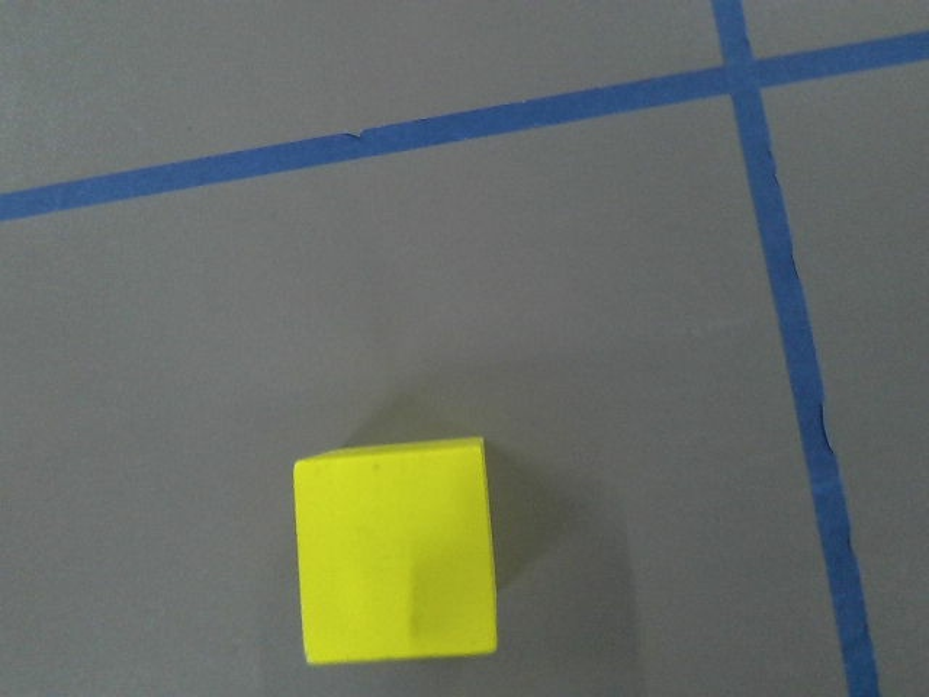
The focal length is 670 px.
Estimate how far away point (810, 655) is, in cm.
21.5
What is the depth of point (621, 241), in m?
0.228
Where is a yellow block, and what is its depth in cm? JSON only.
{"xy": [395, 551], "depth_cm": 17.4}
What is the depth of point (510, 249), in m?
0.230
